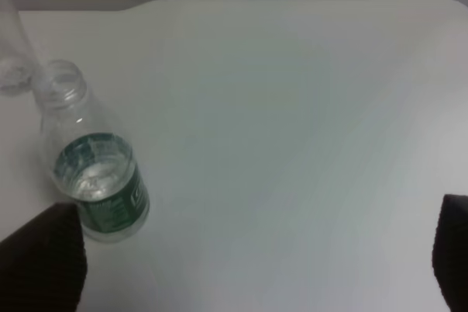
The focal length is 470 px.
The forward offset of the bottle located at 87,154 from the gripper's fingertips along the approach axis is 7.2 in.
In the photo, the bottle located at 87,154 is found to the left of the gripper.
